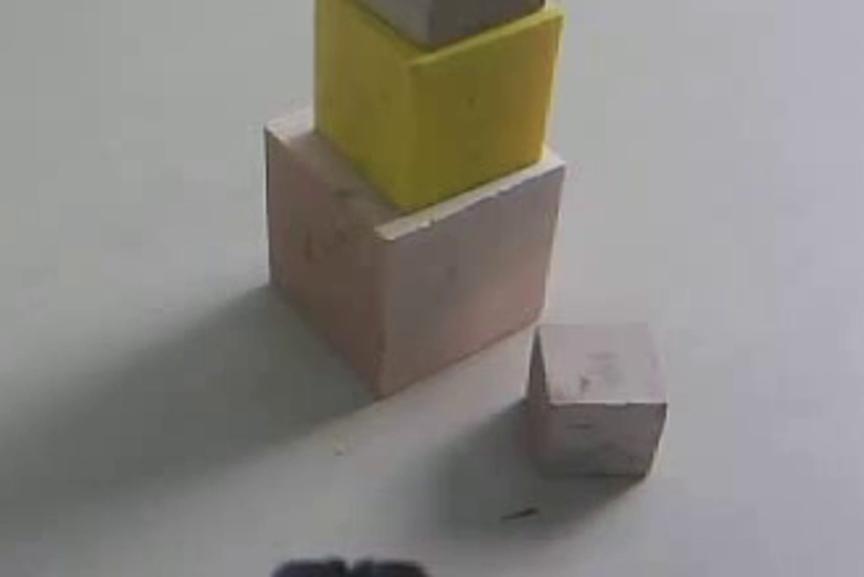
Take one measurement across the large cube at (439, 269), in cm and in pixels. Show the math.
Real size ≈ 10.9 cm
Edge pixels: (269, 239), (544, 288)
Size in the image = √((544 - 269)² + (288 - 239)²) = 279 px
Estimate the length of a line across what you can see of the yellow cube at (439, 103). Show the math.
Real size ≈ 8.0 cm
Edge pixels: (317, 90), (547, 115)
Size in the image = √((547 - 317)² + (115 - 90)²) = 231 px
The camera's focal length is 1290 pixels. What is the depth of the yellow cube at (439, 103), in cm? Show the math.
Depth = focal length · real size / size in the image = 1290 · 8.0 / 231 = 44.7 cm
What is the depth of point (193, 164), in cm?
59.1
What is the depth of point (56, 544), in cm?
43.9
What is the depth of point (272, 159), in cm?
48.3
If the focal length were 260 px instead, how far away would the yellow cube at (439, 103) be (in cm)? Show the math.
Depth = focal length · real size / size in the image = 260 · 8.0 / 231 = 9.0 cm
